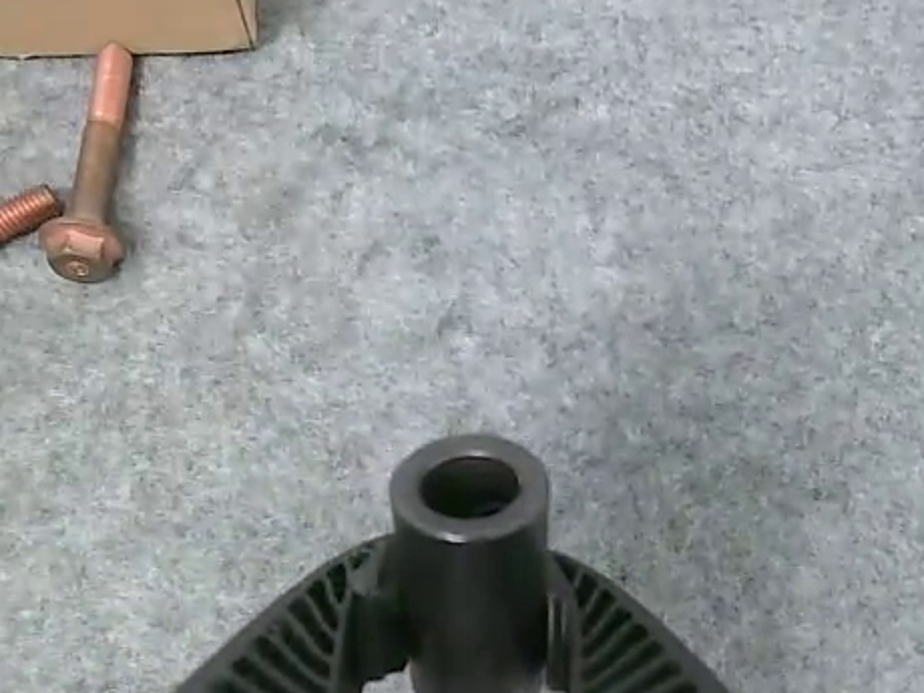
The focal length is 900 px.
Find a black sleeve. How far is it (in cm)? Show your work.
Location: (471, 561)
Endpoints: (376, 579), (547, 582)
Apparent span = sqrt((547 - 376)^2 + (582 - 579)^2) = 171 px
Real span: about 2.3 cm
Depth = focal length * real span / apparent span = 900 * 2.3 / 171 = 12.1 cm
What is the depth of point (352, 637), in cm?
11.3
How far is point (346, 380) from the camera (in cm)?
24.2
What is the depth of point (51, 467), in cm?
22.9
